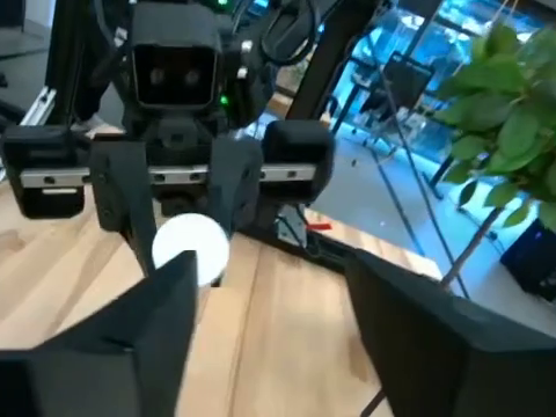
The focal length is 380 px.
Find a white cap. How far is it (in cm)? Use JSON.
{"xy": [190, 232], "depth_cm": 13.3}
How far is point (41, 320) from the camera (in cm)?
36.8
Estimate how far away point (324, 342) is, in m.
0.489
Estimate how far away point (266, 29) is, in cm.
34.3
